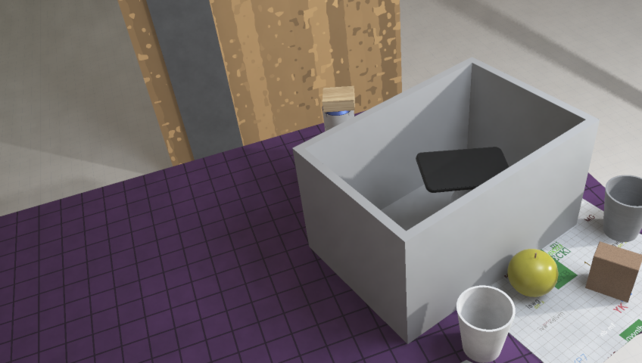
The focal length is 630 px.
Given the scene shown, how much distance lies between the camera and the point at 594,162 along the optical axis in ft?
6.98

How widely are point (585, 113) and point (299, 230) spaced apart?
1.688 ft

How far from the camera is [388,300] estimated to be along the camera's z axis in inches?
36.44

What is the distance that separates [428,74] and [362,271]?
1.82 meters

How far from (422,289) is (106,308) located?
53.1 cm

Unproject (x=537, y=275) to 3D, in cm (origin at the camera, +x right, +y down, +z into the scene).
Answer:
(32.0, 13.9, 93.8)

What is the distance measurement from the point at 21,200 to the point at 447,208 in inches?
75.55

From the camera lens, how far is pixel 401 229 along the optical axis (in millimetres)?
815

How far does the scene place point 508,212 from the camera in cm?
92.0

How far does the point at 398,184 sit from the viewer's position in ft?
3.77

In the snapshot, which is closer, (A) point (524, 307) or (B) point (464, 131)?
(A) point (524, 307)

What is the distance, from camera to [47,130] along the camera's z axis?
2626mm

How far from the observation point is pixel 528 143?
3.523 feet

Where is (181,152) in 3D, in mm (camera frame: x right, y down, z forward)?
(-487, -102, 2212)

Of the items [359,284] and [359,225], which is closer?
[359,225]

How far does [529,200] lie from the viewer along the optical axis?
93.9 cm

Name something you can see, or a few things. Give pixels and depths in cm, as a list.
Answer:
- cup (620, 215): 100.3 cm
- phone (459, 168): 99.1 cm
- block (338, 99): 105.0 cm

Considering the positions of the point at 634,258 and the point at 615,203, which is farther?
the point at 615,203
